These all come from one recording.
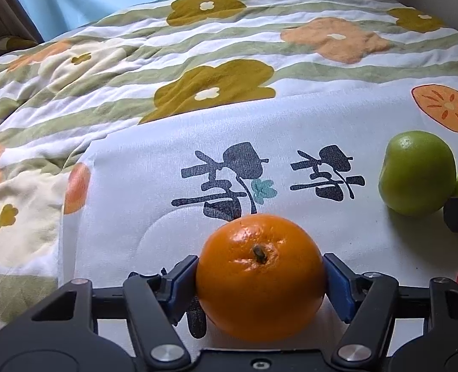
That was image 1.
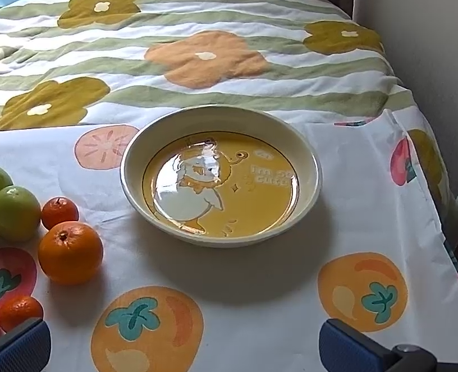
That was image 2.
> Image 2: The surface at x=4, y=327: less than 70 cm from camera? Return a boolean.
true
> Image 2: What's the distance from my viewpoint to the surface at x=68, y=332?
It's 31.4 cm away.
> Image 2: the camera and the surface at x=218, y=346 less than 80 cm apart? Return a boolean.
true
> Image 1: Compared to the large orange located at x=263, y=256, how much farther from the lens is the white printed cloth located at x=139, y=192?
Depth difference is 10.0 cm.
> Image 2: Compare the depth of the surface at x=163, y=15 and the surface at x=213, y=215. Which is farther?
The surface at x=163, y=15.
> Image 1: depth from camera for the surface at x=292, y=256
The surface at x=292, y=256 sits about 12.1 cm away.
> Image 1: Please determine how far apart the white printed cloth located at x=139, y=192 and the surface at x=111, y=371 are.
Approximately 17.4 cm.
